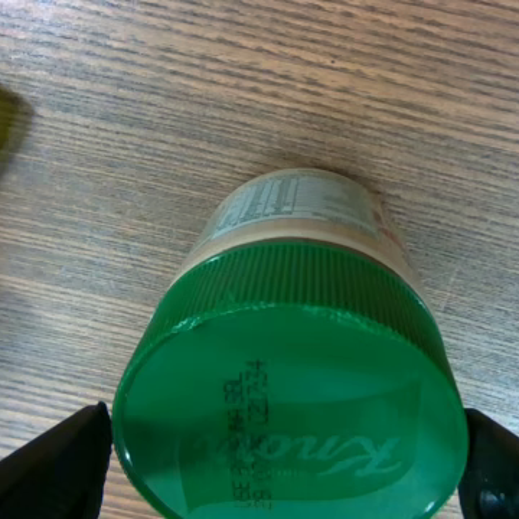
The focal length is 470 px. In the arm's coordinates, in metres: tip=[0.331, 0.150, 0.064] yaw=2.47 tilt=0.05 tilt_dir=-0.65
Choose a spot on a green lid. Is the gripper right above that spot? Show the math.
Green lid: pixel (287, 404)
Where the gripper would land: (280, 429)
Error right in the picture ≈ 0.002 m
Error up in the picture ≈ 0.015 m
Picture right, in the arm's axes = (cos(yaw), sin(yaw)) = (cos(2.47), sin(2.47)) = (-0.783, 0.622)
Picture up, in the arm's axes = (-sin(yaw), cos(yaw)) = (-0.622, -0.783)
Move = error right × picture right + error up × picture up = 0.002 × (-0.783, 0.622) + 0.015 × (-0.622, -0.783) = (-0.011, -0.011) m
New position = tip + move = (0.331, 0.150) + (-0.011, -0.011) = (0.320, 0.139) m
Length of the move = √((-0.011)² + (-0.011)²) = 0.016 m
Lined up (within 0.02 m)? 0.016 < 0.02, so yes
